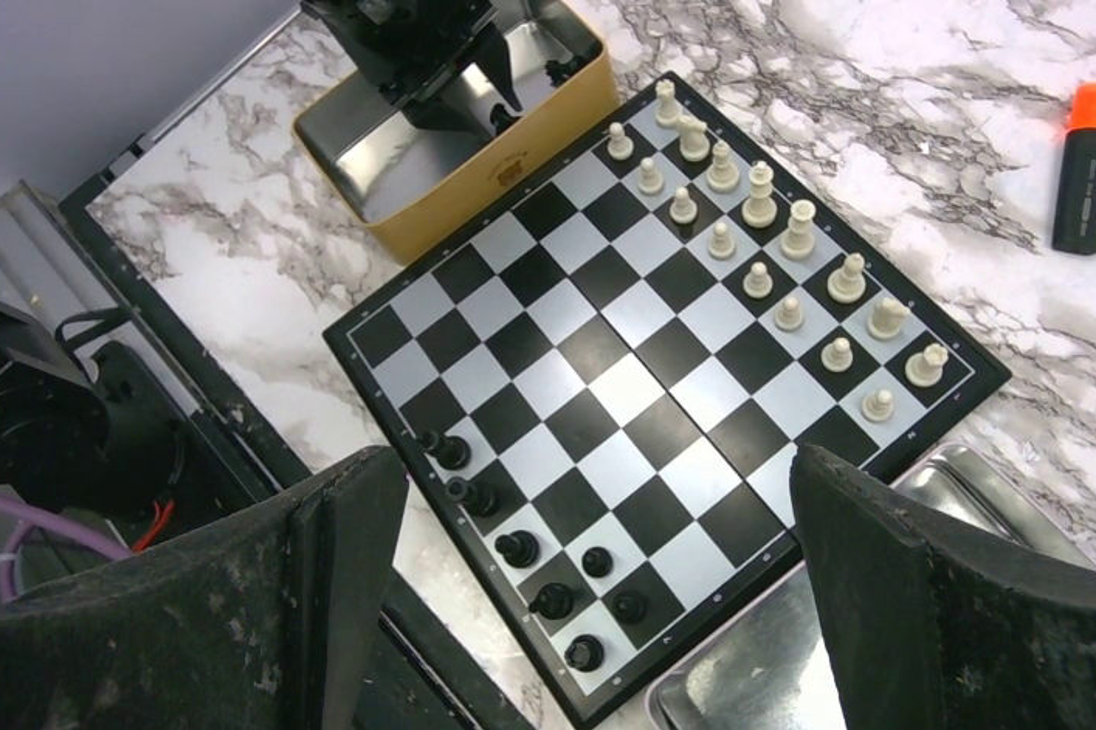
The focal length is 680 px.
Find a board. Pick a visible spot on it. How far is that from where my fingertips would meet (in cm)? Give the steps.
Where the fingertips would meet: pixel (593, 461), depth ≈ 14.9 cm
Board: pixel (566, 341), depth ≈ 38.9 cm
Ahead = object depth - fingertip depth = 38.9 - 14.9 = 24.0 cm
Right of the fingertips ≈ -2.4 cm
Down from the fingertips ≈ -3.9 cm
Distance = √(ahead² + right² + down²) = √(24.0² + (-2.4)² + (-3.9)²) = 24.4 cm
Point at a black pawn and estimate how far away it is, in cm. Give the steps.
Location: (447, 448)
Opposite edges: (427, 431), (465, 464)
Apparent size = √((465 - 427)² + (464 - 431)²) = 50 px
Real size ≈ 2.7 cm
Distance = focal length · real size / apparent size = 680 · 2.7 / 50 = 36.7 cm
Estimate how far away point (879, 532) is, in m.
0.098
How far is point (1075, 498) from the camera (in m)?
0.333
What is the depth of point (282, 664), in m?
0.097
